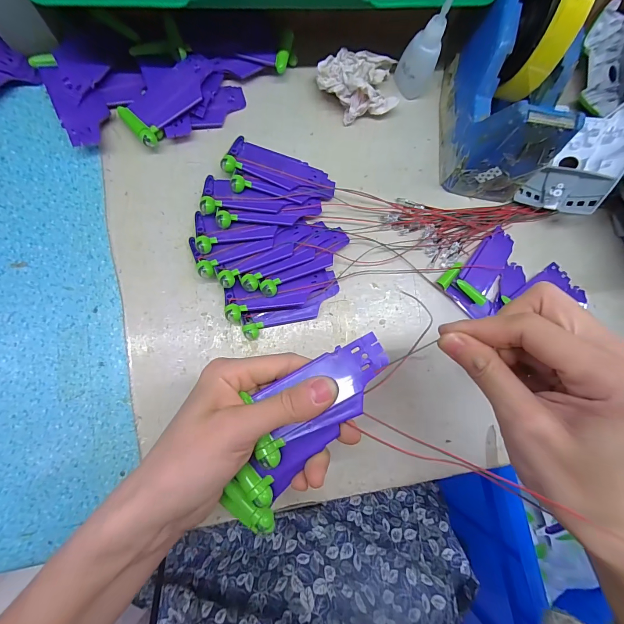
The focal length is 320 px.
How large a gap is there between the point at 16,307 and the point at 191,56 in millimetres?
258

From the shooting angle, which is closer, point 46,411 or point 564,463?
point 564,463

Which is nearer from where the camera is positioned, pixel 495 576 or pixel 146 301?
pixel 146 301

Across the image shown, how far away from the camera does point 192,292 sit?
0.906 feet

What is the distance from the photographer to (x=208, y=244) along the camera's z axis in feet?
0.87

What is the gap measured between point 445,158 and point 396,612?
0.43m

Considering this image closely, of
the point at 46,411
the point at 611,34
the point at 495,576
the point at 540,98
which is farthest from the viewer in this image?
the point at 495,576

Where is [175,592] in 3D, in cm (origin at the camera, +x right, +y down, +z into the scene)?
(-13.2, 27.1, 31.0)

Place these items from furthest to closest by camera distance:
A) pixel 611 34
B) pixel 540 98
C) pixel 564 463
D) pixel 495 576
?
pixel 495 576, pixel 611 34, pixel 540 98, pixel 564 463

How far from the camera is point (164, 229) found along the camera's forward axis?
280 millimetres

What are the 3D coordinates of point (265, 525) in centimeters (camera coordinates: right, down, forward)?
(-2.7, 12.5, 18.8)

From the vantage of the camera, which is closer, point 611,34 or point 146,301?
point 146,301

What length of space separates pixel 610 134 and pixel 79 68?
0.48 m

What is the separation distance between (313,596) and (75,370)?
272 millimetres

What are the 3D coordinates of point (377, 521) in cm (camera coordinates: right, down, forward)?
(7.5, 24.1, 36.9)

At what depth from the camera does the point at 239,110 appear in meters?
0.30

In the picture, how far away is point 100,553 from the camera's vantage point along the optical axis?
0.504 feet

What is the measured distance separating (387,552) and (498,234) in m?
0.34

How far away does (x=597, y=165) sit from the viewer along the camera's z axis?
0.30 m

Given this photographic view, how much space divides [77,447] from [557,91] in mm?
484

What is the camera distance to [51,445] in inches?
9.62

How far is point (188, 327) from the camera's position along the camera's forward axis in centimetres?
27.2

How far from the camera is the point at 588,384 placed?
0.14 metres
